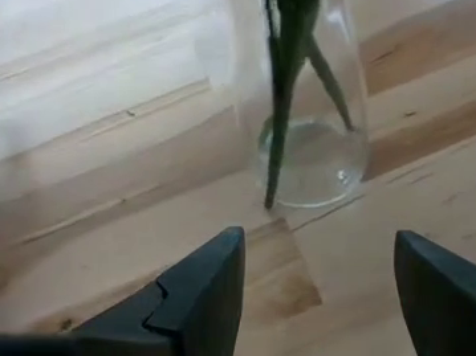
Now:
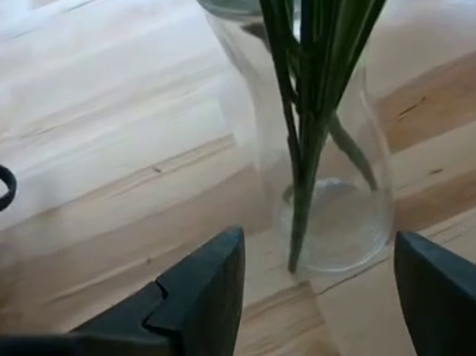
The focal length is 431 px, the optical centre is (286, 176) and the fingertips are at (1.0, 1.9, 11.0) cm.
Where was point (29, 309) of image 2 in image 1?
out of view
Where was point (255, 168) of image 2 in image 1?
[232, 111]
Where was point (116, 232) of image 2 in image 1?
[87, 175]
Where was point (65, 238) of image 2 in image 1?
[34, 182]
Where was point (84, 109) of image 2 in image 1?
[52, 53]
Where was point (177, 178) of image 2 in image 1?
[151, 121]
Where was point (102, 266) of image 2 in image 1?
[73, 209]
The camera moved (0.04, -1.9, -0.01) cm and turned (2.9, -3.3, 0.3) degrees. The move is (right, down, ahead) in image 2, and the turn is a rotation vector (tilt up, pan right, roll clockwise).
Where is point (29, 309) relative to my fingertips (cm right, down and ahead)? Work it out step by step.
Same point in image 1: out of view, so can't triangulate
Estimated depth ≈ 21.5 cm
Right of the camera ≈ -13.0 cm
Down from the camera ≈ 6.7 cm
From the fingertips = (right, down, depth) - fingertips = (-13.0, 6.7, 21.5) - (1.0, 1.9, 11.0) = (-14.0, 4.8, 10.5) cm
Between the fingers? no
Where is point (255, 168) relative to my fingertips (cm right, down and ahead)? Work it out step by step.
Same point in image 1: (232, 111)
Lens distortion: small
Corrected for the turn = (232, 111) rotated by (-2.9, 3.3, -0.3) degrees = (257, 134)
Shift in y = 134 - 168 = -34 px
Pixels from centre = 134 - 176 = -42 px
Depth = (focal length * move down - pixels from centre * move ahead) / shift = (431 * (-1.9) - (-42) * (-0.01)) / (-34) = (-818.9 - 0.42) / (-34) = -819.32 / (-34) = 24.1 cm
Right of the camera = (x - centre x) * depth / focal length = (255 - 286) * 24.1 / 431 = -1.7 cm
Down from the camera = (y - centre y) * depth / focal length = (168 - 176) * 24.1 / 431 = -0.4 cm
From the fingertips = (right, down, depth) - fingertips = (-1.7, -0.4, 24.1) - (1.0, 1.9, 11.0) = (-2.7, -2.3, 13.1) cm
Between the fingers? no
